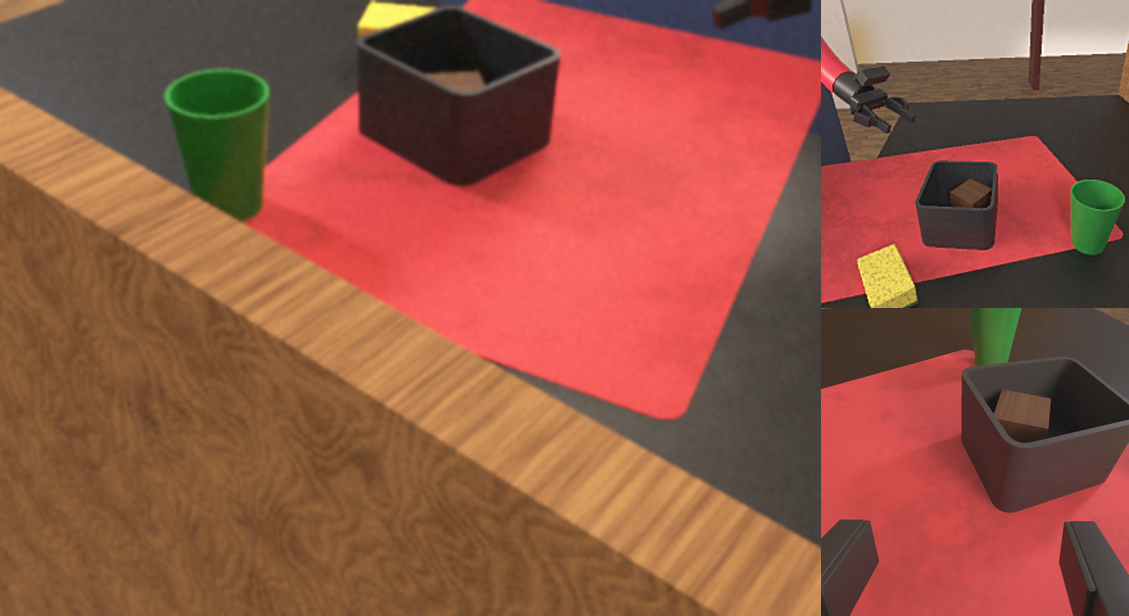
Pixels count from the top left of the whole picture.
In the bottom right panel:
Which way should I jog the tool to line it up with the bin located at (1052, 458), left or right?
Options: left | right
right
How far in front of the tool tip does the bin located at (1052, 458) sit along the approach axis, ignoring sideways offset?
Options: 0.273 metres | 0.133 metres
0.133 metres
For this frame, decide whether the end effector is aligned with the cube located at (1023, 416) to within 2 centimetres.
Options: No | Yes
No
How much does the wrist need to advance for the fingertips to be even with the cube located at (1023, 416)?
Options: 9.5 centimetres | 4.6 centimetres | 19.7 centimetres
19.7 centimetres
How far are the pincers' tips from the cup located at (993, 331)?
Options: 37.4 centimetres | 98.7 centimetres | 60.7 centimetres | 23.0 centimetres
37.4 centimetres
